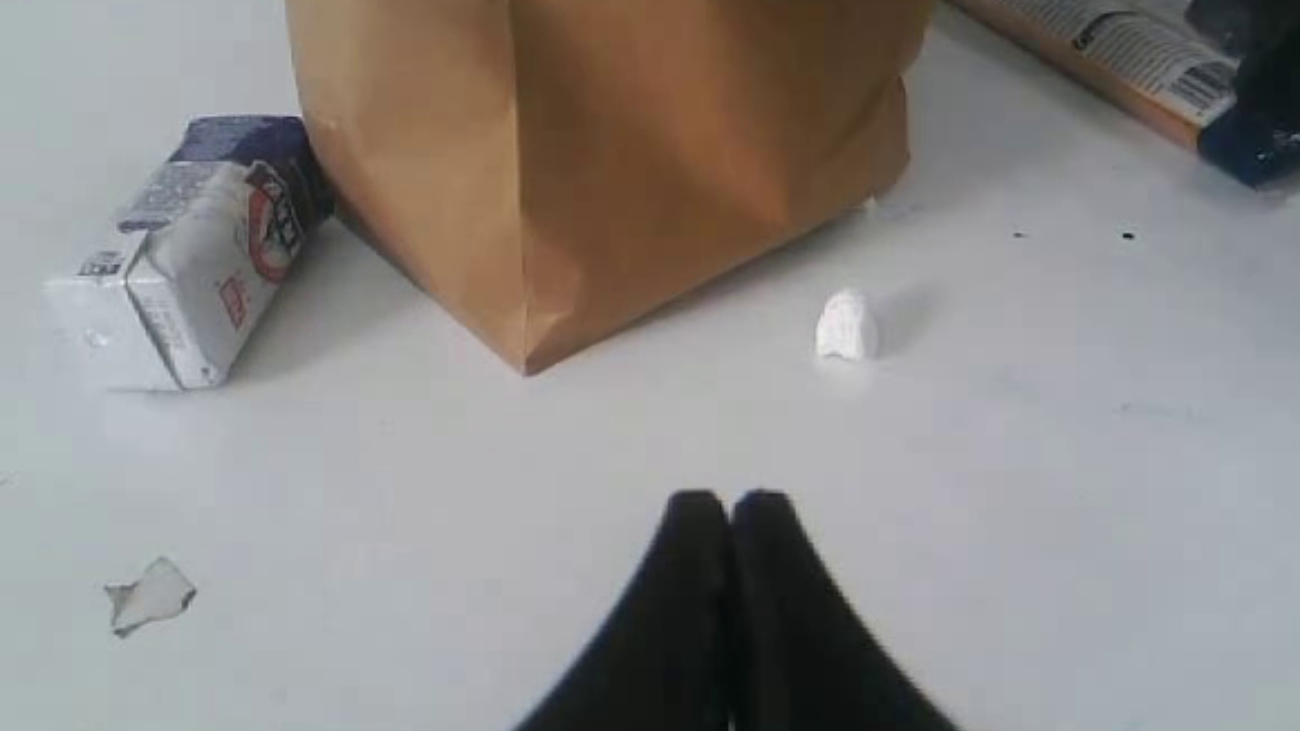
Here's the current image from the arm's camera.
Which direction, right or left, would you tug the small torn scrap at column 162, row 595 to get it farther from the middle of the image? Left
Which way, right or left, should the torn paper scrap at column 848, row 337 be pushed, as seen from the camera, to bring it to the middle of the picture? Left
Stitching this image onto the right end of a panorama, would the small torn scrap at column 162, row 595 sit nearer the stitch line than the far edge? Yes
